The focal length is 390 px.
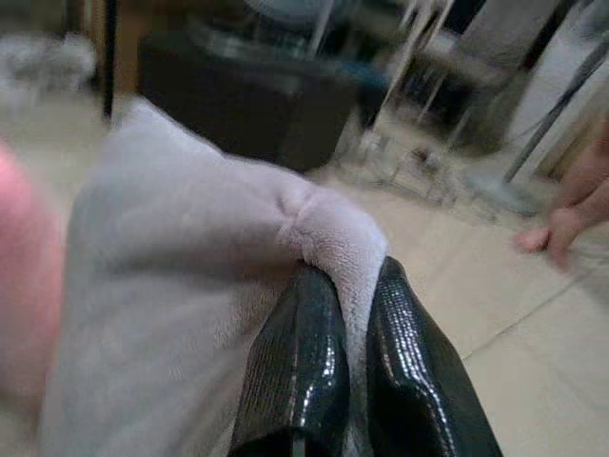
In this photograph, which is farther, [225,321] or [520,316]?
[520,316]

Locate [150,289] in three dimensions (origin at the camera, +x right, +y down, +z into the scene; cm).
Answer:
(-4.7, 1.7, 11.9)

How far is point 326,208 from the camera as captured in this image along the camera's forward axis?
86 mm

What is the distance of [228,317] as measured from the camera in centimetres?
10.6

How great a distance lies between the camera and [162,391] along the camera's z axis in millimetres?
108

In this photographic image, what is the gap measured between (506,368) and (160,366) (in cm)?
92.3

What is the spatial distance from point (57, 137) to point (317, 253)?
1056 millimetres

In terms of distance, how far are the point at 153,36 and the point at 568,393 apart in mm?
1213

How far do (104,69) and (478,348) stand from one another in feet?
3.766

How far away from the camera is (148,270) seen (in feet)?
0.399

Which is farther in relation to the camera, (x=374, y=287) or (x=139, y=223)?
(x=139, y=223)

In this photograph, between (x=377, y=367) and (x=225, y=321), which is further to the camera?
(x=225, y=321)

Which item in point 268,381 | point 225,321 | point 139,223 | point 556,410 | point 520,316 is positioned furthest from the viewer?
point 520,316

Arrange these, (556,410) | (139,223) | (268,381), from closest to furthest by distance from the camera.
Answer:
(268,381)
(139,223)
(556,410)

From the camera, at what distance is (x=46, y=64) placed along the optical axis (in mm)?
1086

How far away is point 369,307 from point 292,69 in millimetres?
920

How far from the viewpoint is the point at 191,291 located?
116mm

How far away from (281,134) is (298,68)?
0.161 metres

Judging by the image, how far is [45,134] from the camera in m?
0.917

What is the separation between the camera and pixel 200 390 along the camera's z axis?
101 mm

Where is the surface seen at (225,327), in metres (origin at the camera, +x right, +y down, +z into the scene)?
(-0.021, 0.026, 0.105)

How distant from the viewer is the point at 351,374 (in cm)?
6.4

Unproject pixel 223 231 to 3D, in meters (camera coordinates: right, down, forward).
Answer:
(-0.023, 0.000, 0.111)
